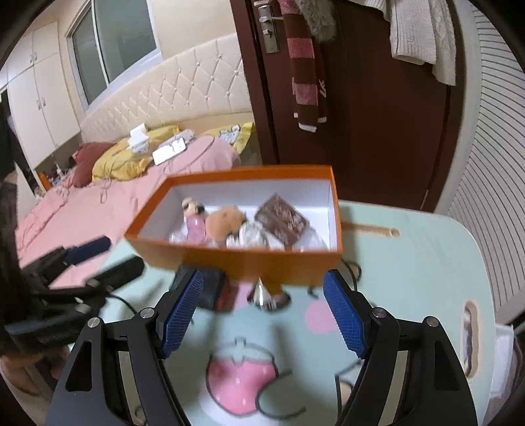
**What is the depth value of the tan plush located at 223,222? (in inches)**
9.3 inches.

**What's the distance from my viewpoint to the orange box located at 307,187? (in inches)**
9.8 inches.

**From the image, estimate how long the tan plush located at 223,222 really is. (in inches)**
2.0 inches.

